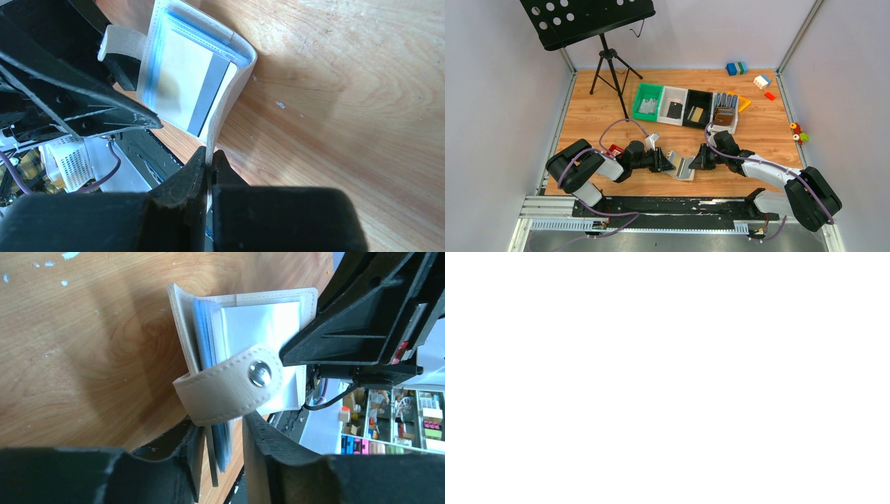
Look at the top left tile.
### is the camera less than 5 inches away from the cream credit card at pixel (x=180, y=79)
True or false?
false

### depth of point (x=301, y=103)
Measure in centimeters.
13.6 centimeters

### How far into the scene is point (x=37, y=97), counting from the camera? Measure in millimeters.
161 millimeters

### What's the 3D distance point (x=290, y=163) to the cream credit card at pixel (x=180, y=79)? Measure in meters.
0.099 meters

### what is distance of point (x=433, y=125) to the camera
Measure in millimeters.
95 millimeters

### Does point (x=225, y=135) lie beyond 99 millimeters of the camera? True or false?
true

